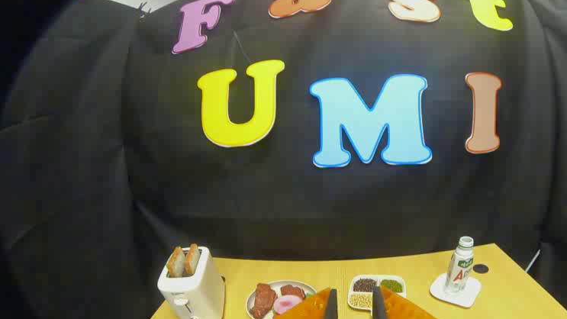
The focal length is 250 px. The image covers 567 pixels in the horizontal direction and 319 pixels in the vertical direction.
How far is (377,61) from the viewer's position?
0.591 metres

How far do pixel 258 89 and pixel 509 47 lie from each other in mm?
838

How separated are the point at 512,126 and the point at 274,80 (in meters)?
0.765

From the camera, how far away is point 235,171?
71.3 cm

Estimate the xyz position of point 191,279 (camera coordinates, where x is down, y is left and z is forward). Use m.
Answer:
(0.277, 0.224, 0.446)

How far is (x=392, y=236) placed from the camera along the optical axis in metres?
0.666

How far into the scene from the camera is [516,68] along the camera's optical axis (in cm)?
48.2

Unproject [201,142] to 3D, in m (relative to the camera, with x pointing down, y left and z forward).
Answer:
(-0.063, 0.252, 0.717)

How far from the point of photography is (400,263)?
2.102 ft

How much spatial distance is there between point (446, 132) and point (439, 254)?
476 millimetres

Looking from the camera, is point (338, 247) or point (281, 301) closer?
point (281, 301)

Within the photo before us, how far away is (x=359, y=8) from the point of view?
1.874 ft

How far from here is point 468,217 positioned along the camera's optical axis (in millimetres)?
612

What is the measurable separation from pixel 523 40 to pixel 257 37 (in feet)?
2.976

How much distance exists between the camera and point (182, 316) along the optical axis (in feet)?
1.406

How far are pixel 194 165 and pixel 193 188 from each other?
0.083 meters

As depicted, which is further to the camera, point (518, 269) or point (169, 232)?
point (169, 232)

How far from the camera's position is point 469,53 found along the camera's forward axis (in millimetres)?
525

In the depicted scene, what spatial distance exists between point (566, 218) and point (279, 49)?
1.091 metres

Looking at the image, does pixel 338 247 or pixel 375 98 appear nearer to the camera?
pixel 375 98

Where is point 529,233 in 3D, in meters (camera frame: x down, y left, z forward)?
(0.293, -0.854, 0.502)
